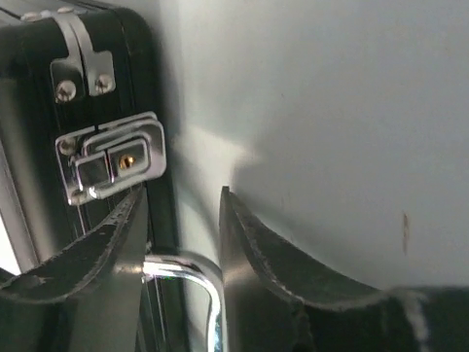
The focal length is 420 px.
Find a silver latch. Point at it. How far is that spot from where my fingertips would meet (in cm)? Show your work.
Where the fingertips would meet: at (181, 197), depth ≈ 14.9 cm
Silver latch: at (109, 154), depth ≈ 15.3 cm
Ahead = object depth − fingertip depth = 15.3 − 14.9 = 0.4 cm
Right of the fingertips ≈ -2.6 cm
Down from the fingertips ≈ -1.5 cm
Distance = √(ahead² + right² + down²) = √(0.4² + (-2.6)² + (-1.5)²) = 3.0 cm
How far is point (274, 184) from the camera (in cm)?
12.9
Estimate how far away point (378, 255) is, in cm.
10.3
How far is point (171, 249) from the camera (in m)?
0.181
